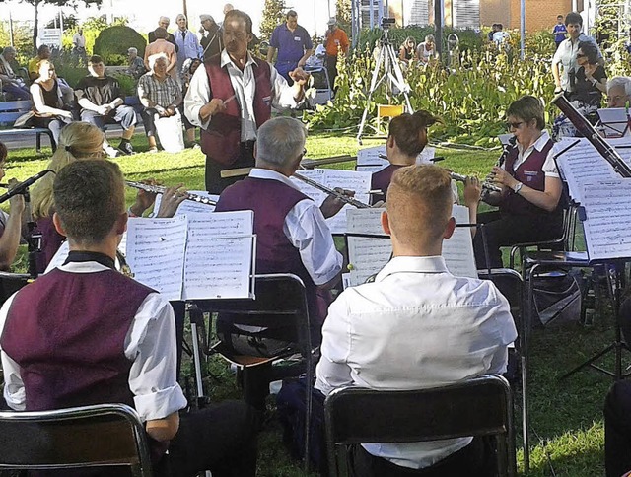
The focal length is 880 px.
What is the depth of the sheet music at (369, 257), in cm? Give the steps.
Edge pixels: (353, 235), (353, 286)
Real size ≈ 18.2 cm
Apparent size = 286 − 235 = 51 px
Distance = focal length × real size ÷ apparent size = 880 × 18.2 ÷ 51 = 314.0 cm
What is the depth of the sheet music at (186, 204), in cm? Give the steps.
Edge pixels: (153, 204), (217, 200)
Real size ≈ 28.5 cm
Apparent size = √((217 − 153)² + (204 − 200)²) = 64 px
Distance = focal length × real size ÷ apparent size = 880 × 28.5 ÷ 64 = 391.9 cm
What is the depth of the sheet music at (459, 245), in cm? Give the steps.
Edge pixels: (453, 204), (463, 276)
Real size ≈ 25.7 cm
Apparent size = √((463 − 453)² + (276 − 204)²) = 73 px
Distance = focal length × real size ÷ apparent size = 880 × 25.7 ÷ 73 = 309.8 cm
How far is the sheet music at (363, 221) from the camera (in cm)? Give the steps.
Edge pixels: (345, 231), (384, 232)
Real size ≈ 13.9 cm
Apparent size = √((384 − 345)² + (232 − 231)²) = 39 px
Distance = focal length × real size ÷ apparent size = 880 × 13.9 ÷ 39 = 313.6 cm
